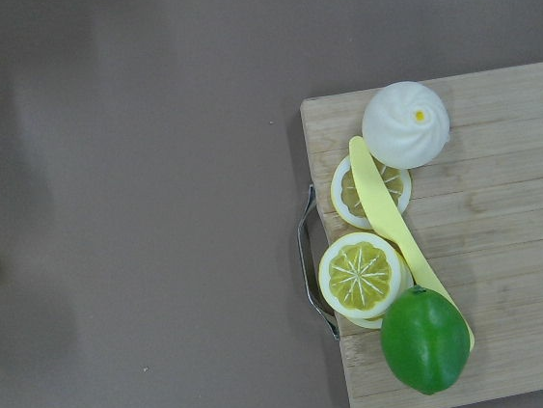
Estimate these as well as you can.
the spot at pixel (308, 118) distance from lens = 33 cm
the spot at pixel (399, 376) distance from lens = 29 cm
the spot at pixel (508, 138) distance from lens = 33 cm
the spot at pixel (229, 5) distance from lens = 35 cm
the spot at pixel (529, 173) distance from lens = 33 cm
the spot at pixel (312, 215) distance from lens = 34 cm
the spot at pixel (495, 272) distance from viewpoint = 33 cm
